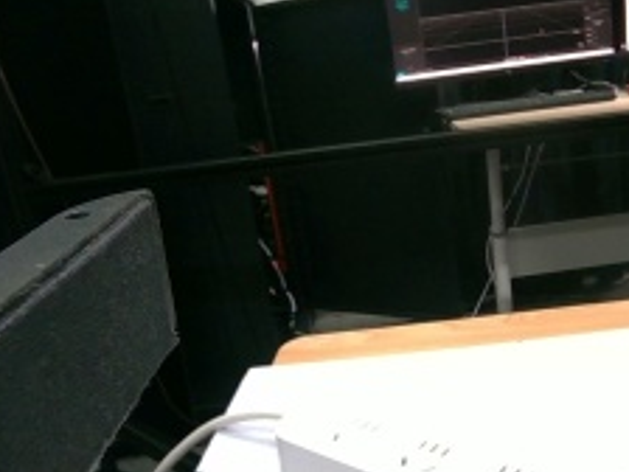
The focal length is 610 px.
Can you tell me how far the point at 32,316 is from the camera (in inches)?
2.90

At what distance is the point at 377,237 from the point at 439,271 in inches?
9.36

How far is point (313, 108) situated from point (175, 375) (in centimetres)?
99.0

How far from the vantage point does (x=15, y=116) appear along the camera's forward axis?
1.280m

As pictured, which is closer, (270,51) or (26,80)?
(26,80)

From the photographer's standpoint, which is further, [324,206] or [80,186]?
[324,206]

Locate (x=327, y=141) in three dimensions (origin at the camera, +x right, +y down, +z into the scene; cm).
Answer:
(5.0, -31.6, 207.9)

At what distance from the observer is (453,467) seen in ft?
0.870

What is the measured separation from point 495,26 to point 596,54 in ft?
0.970

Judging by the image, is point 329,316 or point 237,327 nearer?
point 237,327

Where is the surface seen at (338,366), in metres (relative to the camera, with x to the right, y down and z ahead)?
(0.019, 0.098, 0.460)

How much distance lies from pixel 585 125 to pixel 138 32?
1.019m

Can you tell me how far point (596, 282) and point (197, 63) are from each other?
5.039ft

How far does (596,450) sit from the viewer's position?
30.0 centimetres

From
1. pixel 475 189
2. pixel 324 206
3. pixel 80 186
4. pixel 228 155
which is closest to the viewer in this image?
pixel 80 186

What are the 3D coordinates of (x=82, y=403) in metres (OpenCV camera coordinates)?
(-0.028, 0.021, 0.082)

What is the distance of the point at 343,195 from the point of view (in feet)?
6.808

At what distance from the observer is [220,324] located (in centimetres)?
158.5

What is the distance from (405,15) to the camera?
1615 mm

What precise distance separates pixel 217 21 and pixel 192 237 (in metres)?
0.509

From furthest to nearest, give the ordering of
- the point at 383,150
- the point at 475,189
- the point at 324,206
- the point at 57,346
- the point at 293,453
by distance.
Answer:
the point at 324,206, the point at 475,189, the point at 383,150, the point at 293,453, the point at 57,346

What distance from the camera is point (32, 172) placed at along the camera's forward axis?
1.313 metres

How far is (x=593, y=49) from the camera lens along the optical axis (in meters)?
1.587
